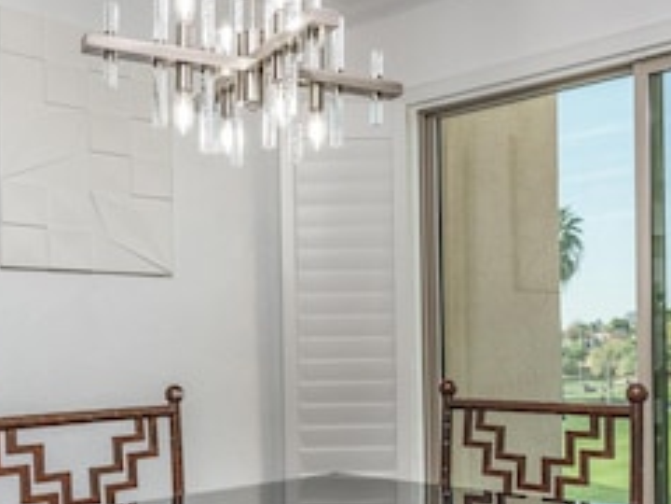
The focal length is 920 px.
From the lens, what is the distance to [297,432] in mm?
3209

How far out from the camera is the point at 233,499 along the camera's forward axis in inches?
83.9

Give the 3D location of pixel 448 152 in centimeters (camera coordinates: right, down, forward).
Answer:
(42, -35, 340)

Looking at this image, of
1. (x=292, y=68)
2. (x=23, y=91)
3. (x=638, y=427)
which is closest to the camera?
(x=292, y=68)

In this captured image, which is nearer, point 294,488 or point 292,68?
point 292,68

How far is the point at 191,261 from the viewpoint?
3.07 metres

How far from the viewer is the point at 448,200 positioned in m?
3.38

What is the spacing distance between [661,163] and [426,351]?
3.40 ft

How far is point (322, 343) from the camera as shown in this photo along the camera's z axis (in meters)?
3.25

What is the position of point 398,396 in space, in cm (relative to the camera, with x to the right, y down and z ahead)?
(22, 52, 320)

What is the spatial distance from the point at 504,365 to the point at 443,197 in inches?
26.2

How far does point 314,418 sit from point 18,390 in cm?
104

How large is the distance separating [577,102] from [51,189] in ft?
5.49

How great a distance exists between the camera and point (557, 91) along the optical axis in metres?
3.07

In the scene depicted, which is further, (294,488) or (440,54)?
(440,54)

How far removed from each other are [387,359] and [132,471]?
3.87 ft

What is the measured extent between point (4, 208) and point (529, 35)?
66.9 inches

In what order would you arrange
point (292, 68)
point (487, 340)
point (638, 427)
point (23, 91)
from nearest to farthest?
point (292, 68) → point (638, 427) → point (23, 91) → point (487, 340)

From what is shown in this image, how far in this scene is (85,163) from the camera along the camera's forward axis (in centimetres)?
281

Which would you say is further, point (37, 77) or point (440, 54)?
point (440, 54)

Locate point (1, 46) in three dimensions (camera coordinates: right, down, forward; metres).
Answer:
(-0.93, -0.57, 2.66)

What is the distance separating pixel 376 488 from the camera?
225 cm

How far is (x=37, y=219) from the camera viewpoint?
2679 millimetres
